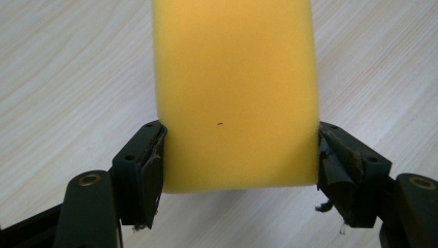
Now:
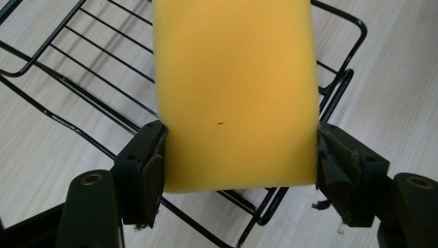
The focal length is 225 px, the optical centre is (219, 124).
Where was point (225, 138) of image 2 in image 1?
moved
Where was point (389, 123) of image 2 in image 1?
out of view
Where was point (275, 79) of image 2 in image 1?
moved
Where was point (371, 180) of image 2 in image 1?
on the gripper
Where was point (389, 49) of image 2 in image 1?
out of view
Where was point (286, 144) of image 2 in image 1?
moved
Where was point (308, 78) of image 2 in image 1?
moved
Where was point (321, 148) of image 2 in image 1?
on the gripper
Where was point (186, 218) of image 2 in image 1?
out of view
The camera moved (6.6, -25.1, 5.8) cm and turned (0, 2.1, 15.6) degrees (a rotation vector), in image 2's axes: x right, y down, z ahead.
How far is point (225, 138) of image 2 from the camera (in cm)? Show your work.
Match in image 1: it moved, so can't triangulate
Depth by eye: about 9.2 cm
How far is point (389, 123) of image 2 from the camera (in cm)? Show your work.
Match in image 1: out of view, so can't triangulate
Depth by eye: about 17.0 cm
